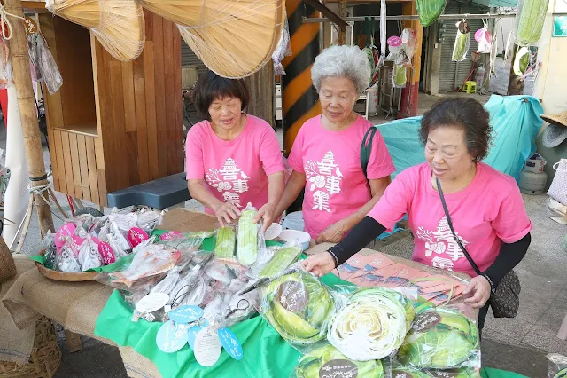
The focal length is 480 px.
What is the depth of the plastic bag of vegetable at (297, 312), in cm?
139.8
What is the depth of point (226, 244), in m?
2.00
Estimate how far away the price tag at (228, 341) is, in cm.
141.0
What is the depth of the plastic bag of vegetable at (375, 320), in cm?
121.3
